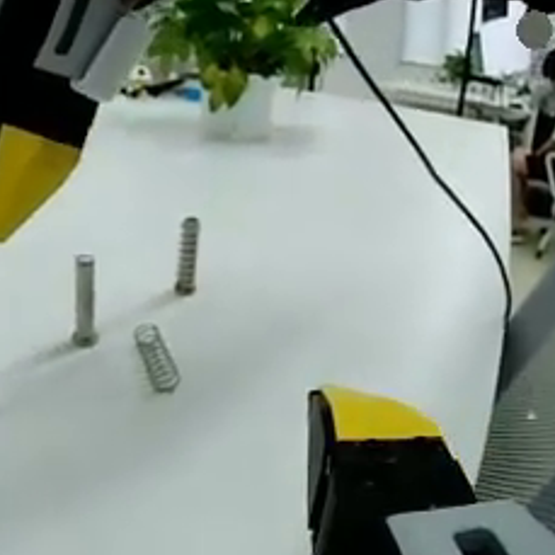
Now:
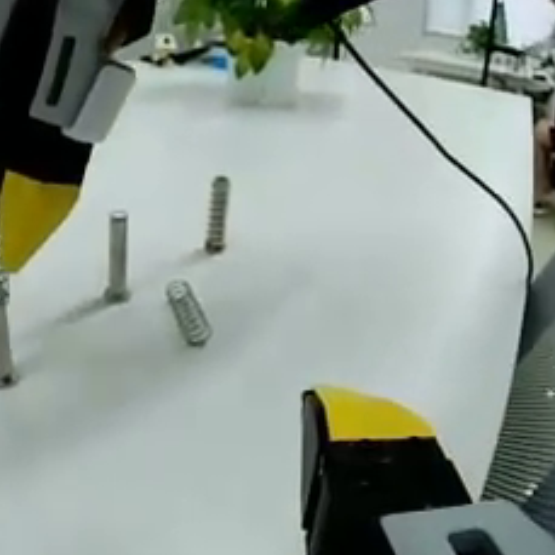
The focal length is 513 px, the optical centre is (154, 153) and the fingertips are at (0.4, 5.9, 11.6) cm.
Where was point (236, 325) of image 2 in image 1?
[206, 370]
